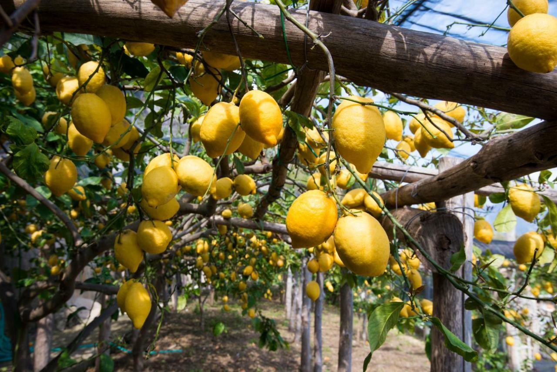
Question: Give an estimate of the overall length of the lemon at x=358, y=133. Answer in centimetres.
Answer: 9.9 cm

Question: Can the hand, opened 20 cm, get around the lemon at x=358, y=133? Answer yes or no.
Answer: yes

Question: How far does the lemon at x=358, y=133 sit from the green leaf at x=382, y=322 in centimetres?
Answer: 28.4 cm

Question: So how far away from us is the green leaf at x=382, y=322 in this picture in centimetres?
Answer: 55.0 cm

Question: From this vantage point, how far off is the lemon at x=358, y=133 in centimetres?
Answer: 46.7 cm

